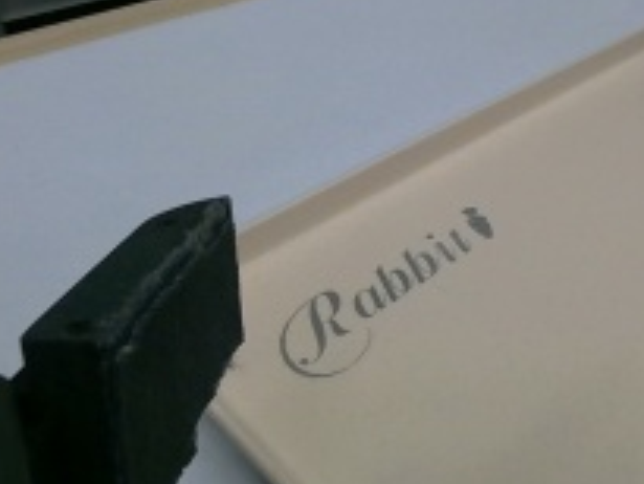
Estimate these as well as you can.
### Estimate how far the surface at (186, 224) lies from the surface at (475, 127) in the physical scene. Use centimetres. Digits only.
24.5

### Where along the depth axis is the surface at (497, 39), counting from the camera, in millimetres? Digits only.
410

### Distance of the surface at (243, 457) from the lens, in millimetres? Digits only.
204

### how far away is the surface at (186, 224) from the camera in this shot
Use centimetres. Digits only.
9.1

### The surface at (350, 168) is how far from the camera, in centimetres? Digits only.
31.1

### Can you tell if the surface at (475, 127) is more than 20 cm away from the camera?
yes

